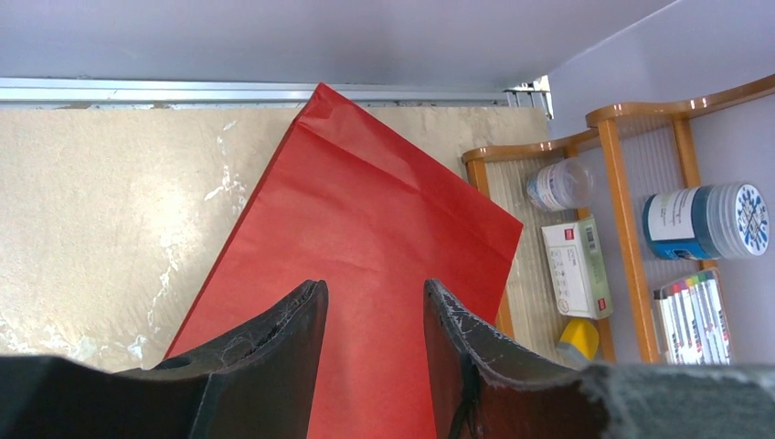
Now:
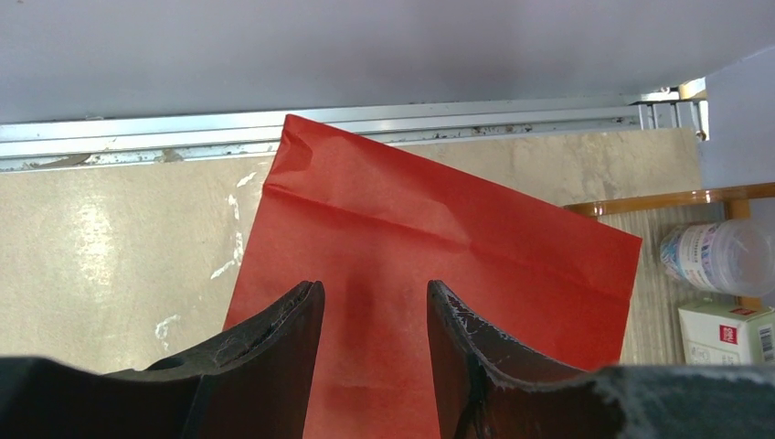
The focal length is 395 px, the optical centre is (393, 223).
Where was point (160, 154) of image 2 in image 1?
[151, 106]
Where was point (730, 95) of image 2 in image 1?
[563, 87]
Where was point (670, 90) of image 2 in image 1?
[527, 85]
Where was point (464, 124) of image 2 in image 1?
[388, 98]
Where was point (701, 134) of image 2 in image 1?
[548, 115]
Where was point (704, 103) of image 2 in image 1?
[548, 94]
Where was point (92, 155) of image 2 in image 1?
[93, 104]
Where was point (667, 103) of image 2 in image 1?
[525, 93]
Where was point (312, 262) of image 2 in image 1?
[301, 161]
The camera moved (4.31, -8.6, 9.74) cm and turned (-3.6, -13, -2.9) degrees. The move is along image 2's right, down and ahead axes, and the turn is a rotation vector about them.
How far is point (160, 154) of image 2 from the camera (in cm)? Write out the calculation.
In image 1: (151, 106)
Lens distortion: small
With the camera's turn undone = (151, 106) rotated by (3.6, 13, 2.9) degrees = (263, 83)
Parallax in x = 263 − 160 = 103 px
Pixels from centre = 263 − 393 = -130 px
Depth = (focal length × move right − pixels from centre × move ahead) ÷ parallax = (395 × 4.31 − (-130) × 9.74) ÷ 103 = (1702.45 − (-1266.2)) ÷ 103 = 2968.65 ÷ 103 = 28.8 cm
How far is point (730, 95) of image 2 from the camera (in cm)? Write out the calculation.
In image 1: (563, 87)
Lens distortion: small
With the camera's turn undone = (563, 87) rotated by (3.6, 13, 2.9) degrees = (699, 49)
Parallax in y = 49 − 95 = -46 px
Pixels from centre = 49 − 223 = -174 px
Depth = (focal length × move down − pixels from centre × move ahead) ÷ parallax = (395 × (-8.6) − (-174) × 9.74) ÷ (-46) = (-3397 − (-1694.76)) ÷ (-46) = -1702.24 ÷ (-46) = 37.0 cm
